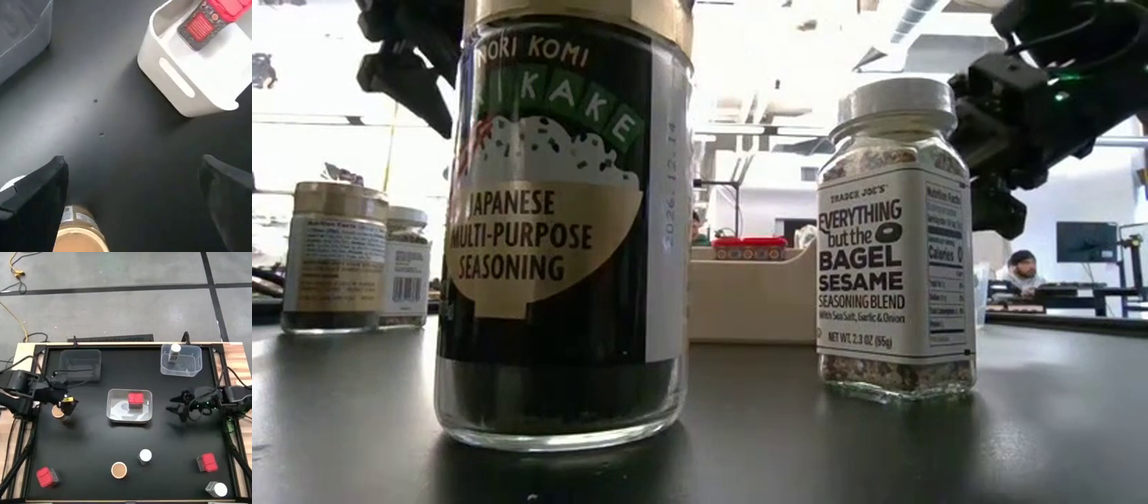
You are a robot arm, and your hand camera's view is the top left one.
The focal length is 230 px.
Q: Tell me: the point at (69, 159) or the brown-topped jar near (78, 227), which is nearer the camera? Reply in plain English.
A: In this photo, of the point at (69, 159) and the brown-topped jar near (78, 227), the one closer to the camera is the brown-topped jar near (78, 227).
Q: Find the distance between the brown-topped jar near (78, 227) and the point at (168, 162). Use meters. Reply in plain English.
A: The real-world distance between the brown-topped jar near (78, 227) and the point at (168, 162) is approximately 0.179 m.
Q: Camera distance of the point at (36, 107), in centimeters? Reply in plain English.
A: The point at (36, 107) lies at roughly 28.7 cm from the camera.
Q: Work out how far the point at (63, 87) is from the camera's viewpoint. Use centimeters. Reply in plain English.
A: The distance between the lens and the point at (63, 87) is 30.1 cm.
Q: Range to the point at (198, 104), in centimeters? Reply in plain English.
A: The depth of the point at (198, 104) is 27.6 cm.
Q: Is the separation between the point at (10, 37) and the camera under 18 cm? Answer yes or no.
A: no
